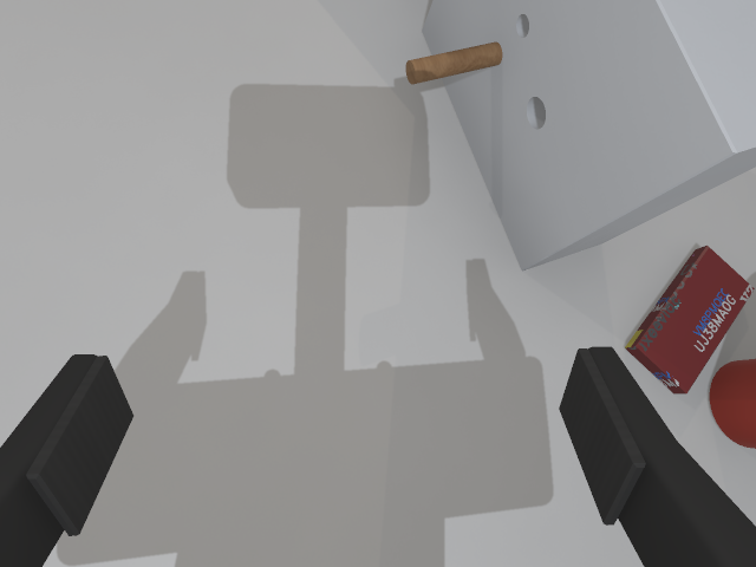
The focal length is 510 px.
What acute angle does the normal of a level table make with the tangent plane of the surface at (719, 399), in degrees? around 0 degrees
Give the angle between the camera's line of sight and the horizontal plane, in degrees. around 73 degrees
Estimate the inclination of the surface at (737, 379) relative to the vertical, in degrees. around 0 degrees
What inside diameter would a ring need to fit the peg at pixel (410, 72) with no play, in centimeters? around 0.7 cm
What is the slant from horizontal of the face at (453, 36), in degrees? around 90 degrees
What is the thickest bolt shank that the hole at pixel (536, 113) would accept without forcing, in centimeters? around 1.0 cm
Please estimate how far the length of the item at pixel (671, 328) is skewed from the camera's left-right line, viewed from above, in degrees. around 48 degrees
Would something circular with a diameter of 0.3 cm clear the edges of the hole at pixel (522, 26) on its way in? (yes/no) yes
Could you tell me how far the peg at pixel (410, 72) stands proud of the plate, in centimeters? around 3.2 cm
